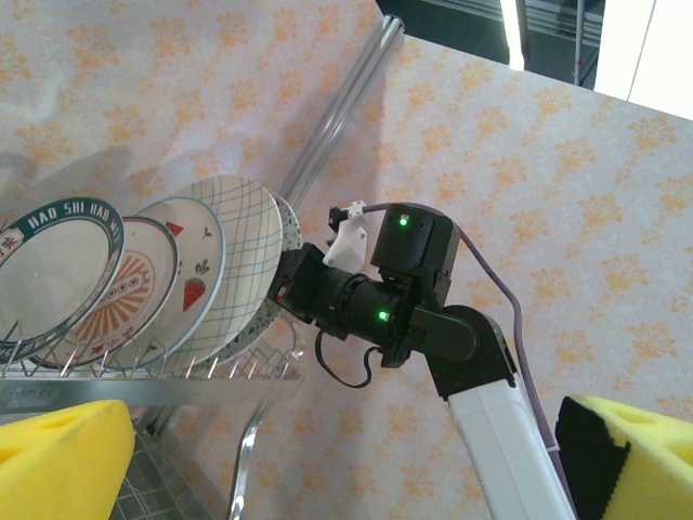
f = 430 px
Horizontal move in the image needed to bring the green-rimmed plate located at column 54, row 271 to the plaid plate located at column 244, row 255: right.
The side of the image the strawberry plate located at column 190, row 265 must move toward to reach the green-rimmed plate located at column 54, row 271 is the left.
